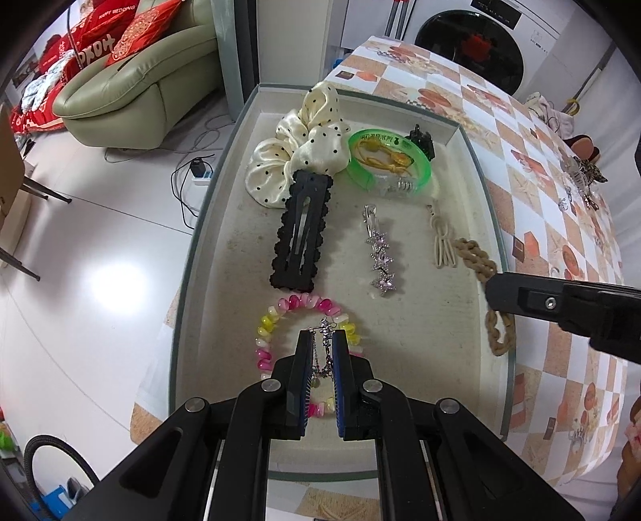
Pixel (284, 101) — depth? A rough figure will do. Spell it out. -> twenty centimetres
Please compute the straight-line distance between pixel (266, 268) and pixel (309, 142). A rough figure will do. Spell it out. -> nine centimetres
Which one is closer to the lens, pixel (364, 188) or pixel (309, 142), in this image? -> pixel (309, 142)
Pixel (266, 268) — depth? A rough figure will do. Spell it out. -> sixteen centimetres
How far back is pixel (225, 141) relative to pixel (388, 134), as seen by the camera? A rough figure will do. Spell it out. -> sixty-eight centimetres
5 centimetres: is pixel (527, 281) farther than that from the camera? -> yes
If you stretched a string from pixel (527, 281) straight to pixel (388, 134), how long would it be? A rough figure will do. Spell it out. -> seventeen centimetres
